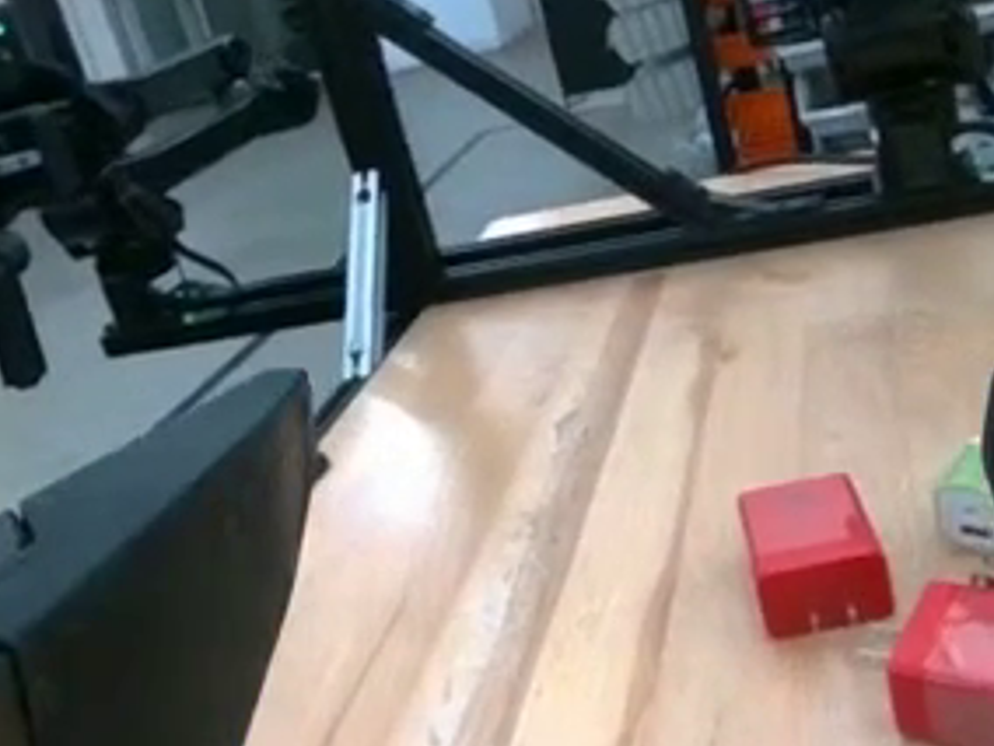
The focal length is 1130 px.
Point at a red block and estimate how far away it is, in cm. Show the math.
Location: (817, 548)
Edge pixels: (802, 483), (831, 627)
Size in the image = sqrt((831 - 802)^2 + (627 - 483)^2) = 147 px
Physical size: about 5.3 cm
Distance = focal length * physical size / size in the image = 1130 * 5.3 / 147 = 40.7 cm
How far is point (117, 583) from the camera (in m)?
0.068
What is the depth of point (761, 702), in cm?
36.2
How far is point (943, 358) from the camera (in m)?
0.545
